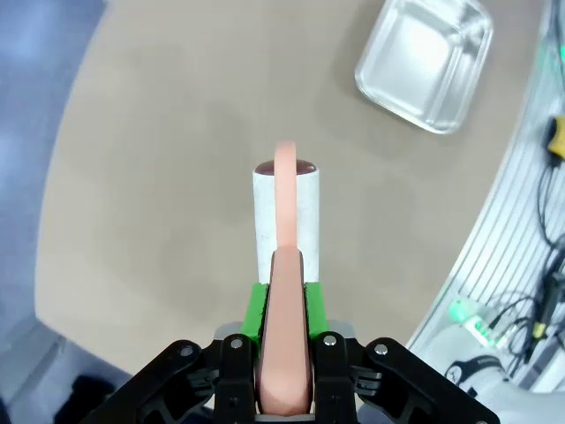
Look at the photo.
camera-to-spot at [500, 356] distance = 48.5 cm
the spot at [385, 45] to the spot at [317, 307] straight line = 34.9 cm
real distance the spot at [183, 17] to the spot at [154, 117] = 13.7 cm
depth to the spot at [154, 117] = 36.9 cm
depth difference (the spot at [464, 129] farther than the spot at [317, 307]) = 23.6 cm
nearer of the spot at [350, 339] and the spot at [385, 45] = the spot at [350, 339]
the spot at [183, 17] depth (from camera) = 34.0 cm
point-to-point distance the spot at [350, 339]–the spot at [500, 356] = 59.8 cm
